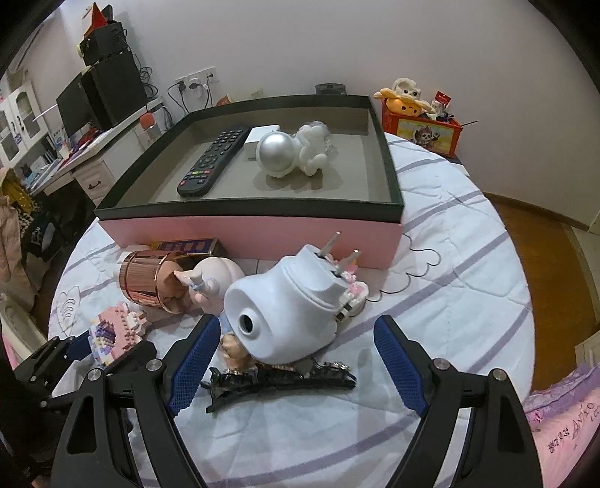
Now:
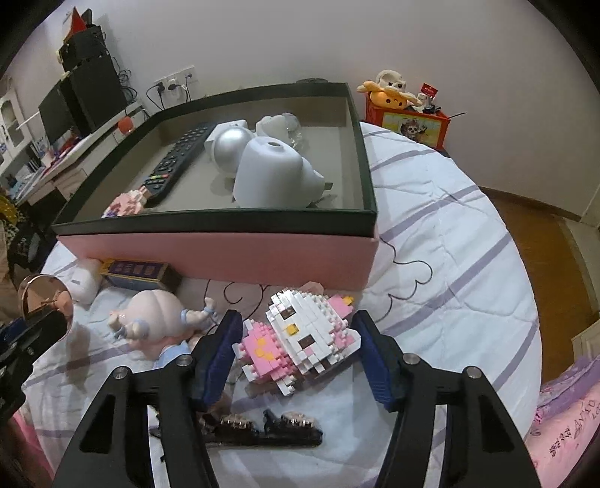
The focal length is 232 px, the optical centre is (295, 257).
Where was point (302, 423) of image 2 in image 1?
[339, 369]
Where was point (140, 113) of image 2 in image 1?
[160, 110]
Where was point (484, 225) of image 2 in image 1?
[484, 223]
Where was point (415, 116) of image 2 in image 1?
[429, 123]
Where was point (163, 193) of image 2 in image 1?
[206, 187]
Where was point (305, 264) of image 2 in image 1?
[344, 244]
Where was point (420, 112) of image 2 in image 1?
[434, 119]
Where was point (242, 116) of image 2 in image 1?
[275, 122]
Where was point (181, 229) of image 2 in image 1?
[247, 212]
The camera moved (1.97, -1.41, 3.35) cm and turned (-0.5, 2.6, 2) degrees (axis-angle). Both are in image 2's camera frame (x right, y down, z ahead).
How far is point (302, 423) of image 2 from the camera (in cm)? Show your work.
In image 1: (339, 369)
Lens distortion: too large to triangulate
Depth ≈ 8.4 cm
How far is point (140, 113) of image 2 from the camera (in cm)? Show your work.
In image 1: (160, 110)
Lens distortion: too large to triangulate
Depth ≈ 84.5 cm
